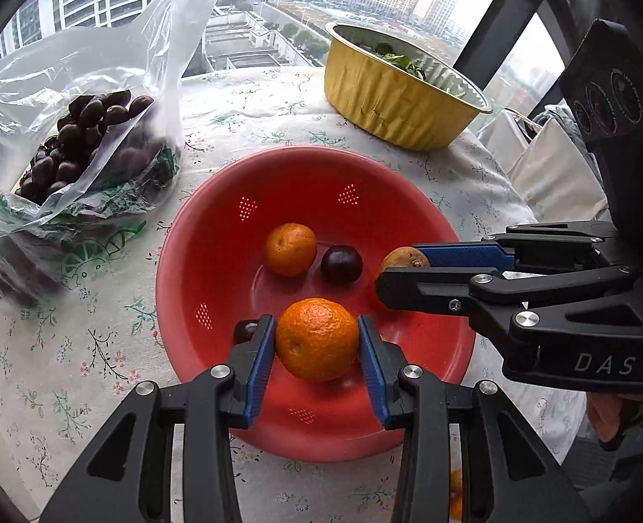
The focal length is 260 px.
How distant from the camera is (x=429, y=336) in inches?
6.46

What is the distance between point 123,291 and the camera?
0.149 meters

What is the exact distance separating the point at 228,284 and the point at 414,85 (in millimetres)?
247

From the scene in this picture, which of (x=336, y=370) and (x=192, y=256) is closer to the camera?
(x=336, y=370)

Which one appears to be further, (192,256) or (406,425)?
(192,256)

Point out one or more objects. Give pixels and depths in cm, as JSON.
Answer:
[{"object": "round dimpled orange", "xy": [317, 338], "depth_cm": 10.2}, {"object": "red colander bowl", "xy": [190, 257], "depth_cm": 12.7}]

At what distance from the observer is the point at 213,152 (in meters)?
0.219

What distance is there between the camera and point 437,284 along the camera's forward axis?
0.307ft

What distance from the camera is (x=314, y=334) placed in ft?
0.337

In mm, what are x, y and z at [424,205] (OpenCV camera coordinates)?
(77, -41, 179)

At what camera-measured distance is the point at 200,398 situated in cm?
6.3

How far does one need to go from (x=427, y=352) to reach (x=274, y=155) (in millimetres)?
169

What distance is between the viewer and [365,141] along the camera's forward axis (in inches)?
10.98

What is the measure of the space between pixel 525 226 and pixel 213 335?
0.192 m

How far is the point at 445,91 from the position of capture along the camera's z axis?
1.047 ft

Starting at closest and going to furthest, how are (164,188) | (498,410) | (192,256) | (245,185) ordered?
(498,410) < (192,256) < (245,185) < (164,188)

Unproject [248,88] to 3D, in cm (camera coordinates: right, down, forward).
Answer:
(-9.7, -23.2, 27.9)

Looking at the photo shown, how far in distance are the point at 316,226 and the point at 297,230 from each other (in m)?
0.037
